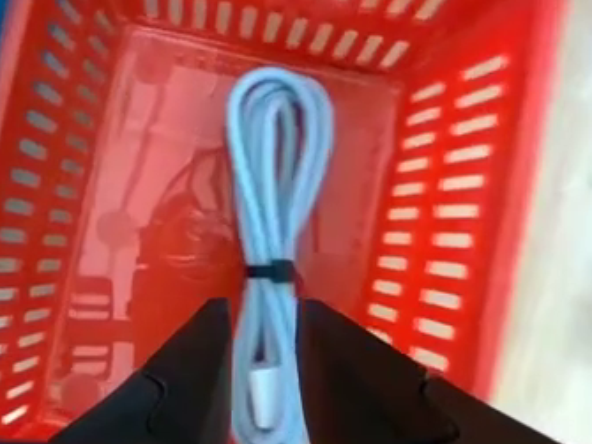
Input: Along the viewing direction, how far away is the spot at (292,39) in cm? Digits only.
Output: 16.8
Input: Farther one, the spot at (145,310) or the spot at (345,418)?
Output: spot at (145,310)
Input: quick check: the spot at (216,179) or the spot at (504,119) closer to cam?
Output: spot at (504,119)
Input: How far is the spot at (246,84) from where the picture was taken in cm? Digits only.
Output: 16.2
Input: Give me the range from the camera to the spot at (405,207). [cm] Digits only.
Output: 16.5
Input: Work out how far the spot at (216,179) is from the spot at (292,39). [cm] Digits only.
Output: 4.6
